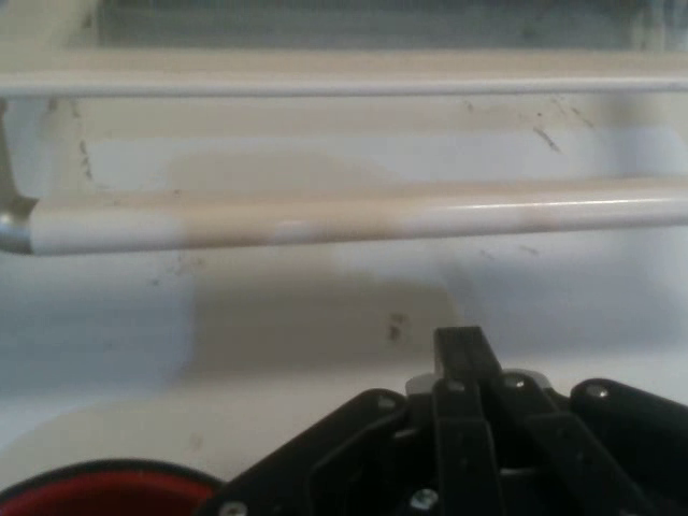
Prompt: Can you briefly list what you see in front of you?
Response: Two pale horizontal bars, a scuffed white surface, a dark-rimmed round object, a black gripper

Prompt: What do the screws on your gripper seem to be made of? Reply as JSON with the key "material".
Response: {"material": "metal"}

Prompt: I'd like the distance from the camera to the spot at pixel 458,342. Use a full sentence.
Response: The z-distance from the camera to the spot at pixel 458,342 is 6.4 inches.

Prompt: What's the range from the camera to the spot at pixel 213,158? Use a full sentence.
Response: From the lens, the spot at pixel 213,158 is about 14.7 inches away.

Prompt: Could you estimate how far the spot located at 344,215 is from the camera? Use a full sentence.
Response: The scene depth at the spot located at 344,215 is 8.4 inches.

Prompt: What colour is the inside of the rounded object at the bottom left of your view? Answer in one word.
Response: Red

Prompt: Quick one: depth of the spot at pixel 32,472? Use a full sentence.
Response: Looking through the camera, the spot at pixel 32,472 is about 11.1 inches away.

